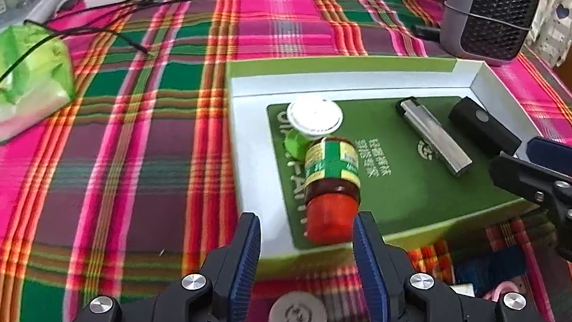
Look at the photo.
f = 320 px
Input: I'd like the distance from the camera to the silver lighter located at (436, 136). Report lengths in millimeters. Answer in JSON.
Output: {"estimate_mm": 225}
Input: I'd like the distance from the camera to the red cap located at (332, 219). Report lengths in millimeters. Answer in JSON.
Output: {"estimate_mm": 152}
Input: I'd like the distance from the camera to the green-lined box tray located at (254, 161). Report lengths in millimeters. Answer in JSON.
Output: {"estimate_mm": 204}
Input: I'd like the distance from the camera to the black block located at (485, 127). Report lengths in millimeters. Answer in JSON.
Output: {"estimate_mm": 222}
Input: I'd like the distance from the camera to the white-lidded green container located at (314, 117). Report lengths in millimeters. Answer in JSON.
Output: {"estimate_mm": 191}
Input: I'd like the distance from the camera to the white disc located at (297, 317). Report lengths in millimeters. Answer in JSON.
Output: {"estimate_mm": 128}
